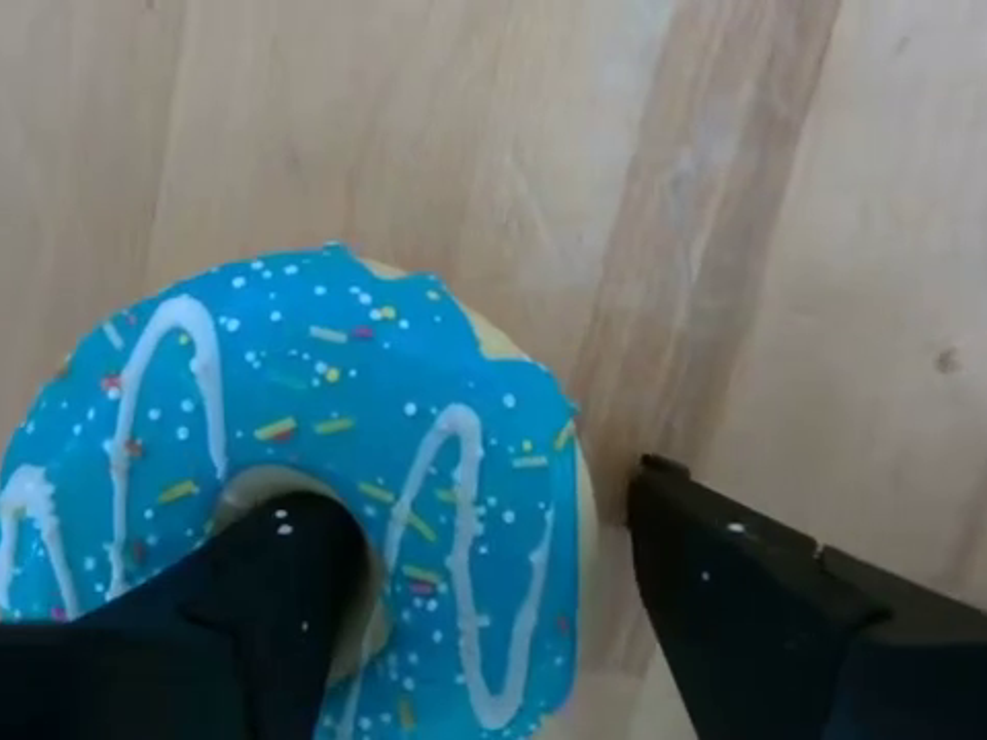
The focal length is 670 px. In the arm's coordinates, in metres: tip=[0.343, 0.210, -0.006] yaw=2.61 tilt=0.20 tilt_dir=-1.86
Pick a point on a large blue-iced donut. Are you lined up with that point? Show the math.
Large blue-iced donut: pixel (297, 453)
Spot straight below the gripper: (488, 484)
Offset right in the image ≈ -0.023 m
Offset up in the image ≈ 0.014 m
Image right, in the arm's axes = (cos(yaw), sin(yaw)) = (cos(2.61), sin(2.61)) = (-0.862, 0.507)
Image up, in the arm's axes = (-sin(yaw), cos(yaw)) = (-0.507, -0.862)
Move = offset right × image right + offset up × image up = -0.023 × (-0.862, 0.507) + 0.014 × (-0.507, -0.862) = (0.013, -0.024) m
New position = tip + move = (0.343, 0.210) + (0.013, -0.024) = (0.356, 0.186) m
Distance to move = √(0.013² + (-0.024)²) = 0.027 m
Lined up (within 0.02 m)? 0.027 ≥ 0.02, so no
